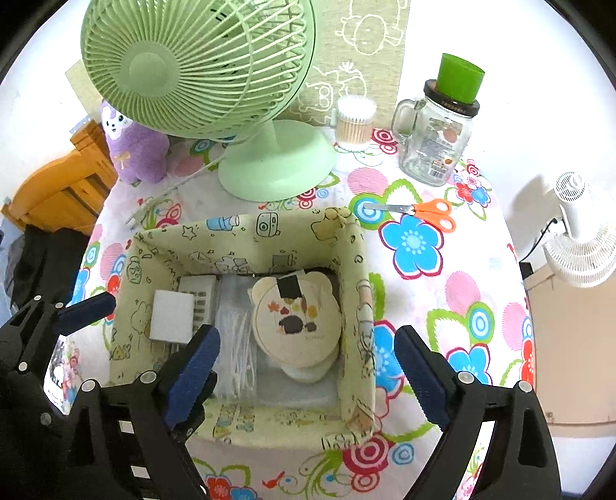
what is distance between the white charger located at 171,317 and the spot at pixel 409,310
229 mm
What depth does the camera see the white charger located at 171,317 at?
177 mm
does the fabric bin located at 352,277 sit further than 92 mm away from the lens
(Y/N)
Y
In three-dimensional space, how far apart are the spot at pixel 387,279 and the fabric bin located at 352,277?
103 mm
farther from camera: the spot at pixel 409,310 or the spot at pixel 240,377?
the spot at pixel 409,310
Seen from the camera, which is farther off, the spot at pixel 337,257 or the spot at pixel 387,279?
the spot at pixel 387,279
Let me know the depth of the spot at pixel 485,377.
186 mm
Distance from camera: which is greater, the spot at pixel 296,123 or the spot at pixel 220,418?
the spot at pixel 296,123
